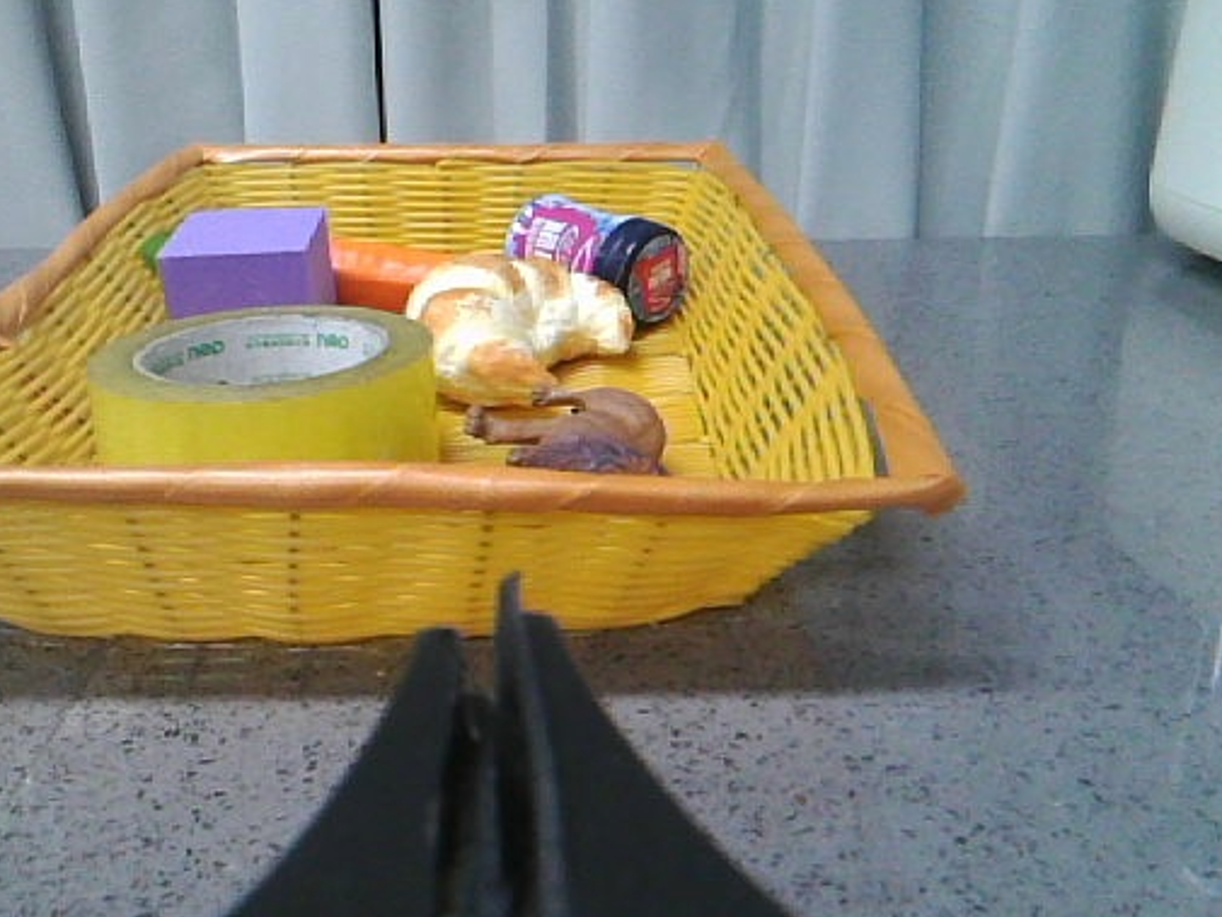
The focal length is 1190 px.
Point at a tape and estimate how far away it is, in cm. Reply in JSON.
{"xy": [320, 381], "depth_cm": 35.0}
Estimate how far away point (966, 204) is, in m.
0.748
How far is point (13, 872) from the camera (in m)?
0.248
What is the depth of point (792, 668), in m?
0.307
